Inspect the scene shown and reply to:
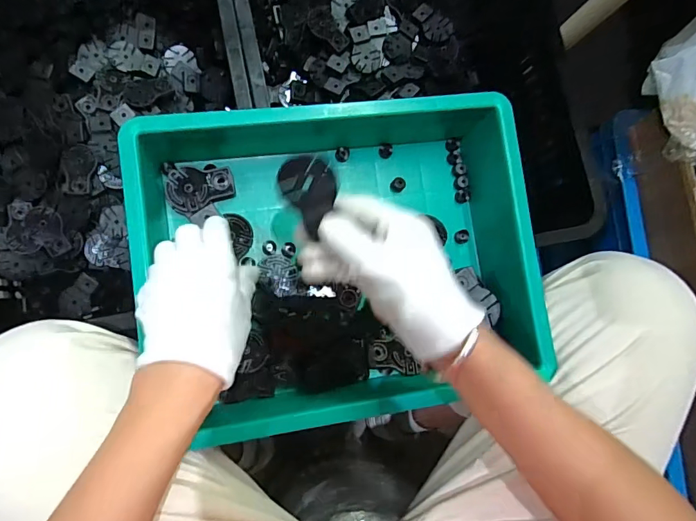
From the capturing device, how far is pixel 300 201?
1.021ft

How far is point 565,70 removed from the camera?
531 millimetres

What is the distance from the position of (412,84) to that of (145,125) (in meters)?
0.38

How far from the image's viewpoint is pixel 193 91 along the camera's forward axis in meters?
0.57

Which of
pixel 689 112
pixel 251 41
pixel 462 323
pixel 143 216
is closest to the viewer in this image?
pixel 462 323

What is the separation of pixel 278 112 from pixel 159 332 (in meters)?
0.21

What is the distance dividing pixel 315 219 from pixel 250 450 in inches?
17.02

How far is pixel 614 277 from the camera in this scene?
383 millimetres

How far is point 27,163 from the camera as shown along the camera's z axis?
52.8 cm

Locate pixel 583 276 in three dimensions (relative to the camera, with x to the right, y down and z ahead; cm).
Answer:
(20.6, 1.4, 40.1)

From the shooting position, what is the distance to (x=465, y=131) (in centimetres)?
46.0

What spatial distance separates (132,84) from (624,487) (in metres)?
0.64

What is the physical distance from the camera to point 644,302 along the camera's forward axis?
14.72 inches

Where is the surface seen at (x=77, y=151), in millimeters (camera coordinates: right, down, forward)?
(-330, -133, 530)

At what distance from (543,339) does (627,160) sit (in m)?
0.36

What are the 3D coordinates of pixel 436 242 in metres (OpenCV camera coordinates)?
(0.060, -0.013, 0.310)

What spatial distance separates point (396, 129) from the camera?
0.45 meters

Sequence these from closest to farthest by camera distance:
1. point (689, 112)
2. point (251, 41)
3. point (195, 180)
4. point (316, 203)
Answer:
point (316, 203) < point (195, 180) < point (251, 41) < point (689, 112)

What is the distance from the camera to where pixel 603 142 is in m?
0.64

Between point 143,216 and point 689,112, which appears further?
point 689,112

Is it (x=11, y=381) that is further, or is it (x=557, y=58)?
(x=557, y=58)

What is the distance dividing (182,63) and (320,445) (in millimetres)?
598
